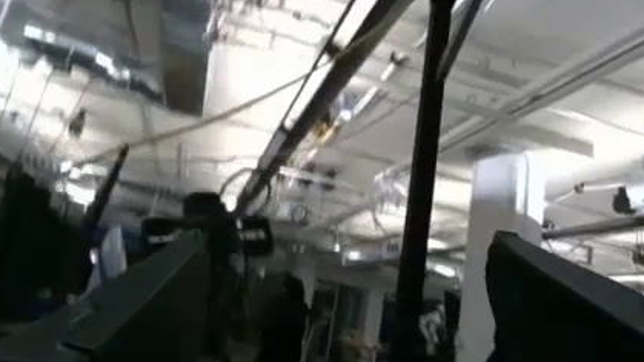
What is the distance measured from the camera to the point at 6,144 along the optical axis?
5180 millimetres

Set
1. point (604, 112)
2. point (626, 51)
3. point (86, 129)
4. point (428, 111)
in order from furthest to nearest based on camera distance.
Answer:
point (86, 129)
point (604, 112)
point (626, 51)
point (428, 111)

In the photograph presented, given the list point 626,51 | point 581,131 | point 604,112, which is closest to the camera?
point 626,51

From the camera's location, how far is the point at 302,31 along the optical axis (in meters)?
3.43

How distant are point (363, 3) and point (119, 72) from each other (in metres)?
2.77

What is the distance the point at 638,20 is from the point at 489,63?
0.90 meters

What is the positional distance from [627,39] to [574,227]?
2759 millimetres

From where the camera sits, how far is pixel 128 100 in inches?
177.64

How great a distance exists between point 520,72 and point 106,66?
322.0 cm

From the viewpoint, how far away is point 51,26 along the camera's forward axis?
3.88m

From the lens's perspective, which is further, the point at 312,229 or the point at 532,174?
the point at 312,229

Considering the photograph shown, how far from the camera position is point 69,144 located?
5.23 metres

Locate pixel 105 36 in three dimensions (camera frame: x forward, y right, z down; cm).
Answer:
(389.6, -174.5, -116.9)

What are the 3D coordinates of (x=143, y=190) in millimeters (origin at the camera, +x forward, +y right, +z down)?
(5158, -1872, 103)

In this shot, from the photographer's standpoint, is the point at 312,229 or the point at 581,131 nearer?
the point at 581,131

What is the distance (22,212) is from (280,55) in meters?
2.79

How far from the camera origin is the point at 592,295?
0.08 metres

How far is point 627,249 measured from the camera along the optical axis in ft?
17.70

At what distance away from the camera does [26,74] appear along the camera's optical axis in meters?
4.31

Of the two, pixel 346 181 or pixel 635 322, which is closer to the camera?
pixel 635 322

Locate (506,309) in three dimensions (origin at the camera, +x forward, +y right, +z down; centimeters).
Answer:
(9.7, 3.5, 2.4)

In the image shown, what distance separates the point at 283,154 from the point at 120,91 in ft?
5.05

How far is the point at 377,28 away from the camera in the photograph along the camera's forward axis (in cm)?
203.8
